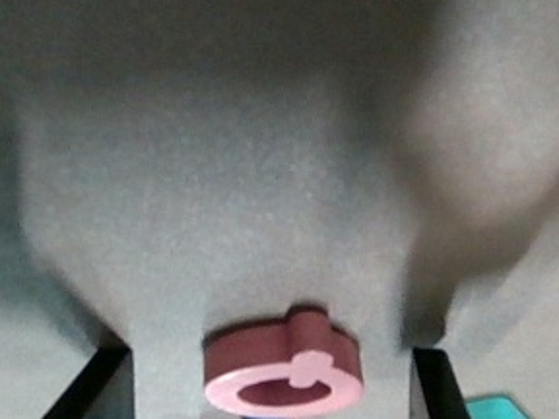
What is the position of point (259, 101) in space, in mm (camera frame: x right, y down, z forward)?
(-2, -13, 91)

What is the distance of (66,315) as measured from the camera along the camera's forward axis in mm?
142

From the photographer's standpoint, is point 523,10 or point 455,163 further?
point 455,163

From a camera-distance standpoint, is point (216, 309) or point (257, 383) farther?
point (257, 383)

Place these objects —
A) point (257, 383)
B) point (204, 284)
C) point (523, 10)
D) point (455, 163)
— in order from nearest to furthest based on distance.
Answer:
1. point (523, 10)
2. point (455, 163)
3. point (204, 284)
4. point (257, 383)

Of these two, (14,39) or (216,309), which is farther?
(216,309)

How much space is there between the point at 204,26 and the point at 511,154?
0.046m

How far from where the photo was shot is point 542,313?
5.76 inches

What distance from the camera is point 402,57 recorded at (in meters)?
0.085

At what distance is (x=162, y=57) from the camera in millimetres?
84

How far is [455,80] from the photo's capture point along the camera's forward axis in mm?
88

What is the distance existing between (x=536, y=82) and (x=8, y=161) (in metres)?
0.068

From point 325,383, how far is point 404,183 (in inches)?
2.65

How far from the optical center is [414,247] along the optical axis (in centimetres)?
12.3

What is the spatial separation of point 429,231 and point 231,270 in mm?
34

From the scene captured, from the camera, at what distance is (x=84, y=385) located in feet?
0.474

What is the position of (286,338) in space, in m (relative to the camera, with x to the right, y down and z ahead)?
(0.001, 0.024, 0.145)

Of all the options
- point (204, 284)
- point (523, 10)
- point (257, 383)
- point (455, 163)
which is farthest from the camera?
point (257, 383)

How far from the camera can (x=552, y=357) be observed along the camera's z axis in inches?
6.56

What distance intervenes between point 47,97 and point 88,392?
0.228 feet

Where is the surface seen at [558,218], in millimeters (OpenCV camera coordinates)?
(43, 1, 116)

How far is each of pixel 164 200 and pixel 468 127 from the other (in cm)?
4.4

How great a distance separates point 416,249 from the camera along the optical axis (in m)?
0.123
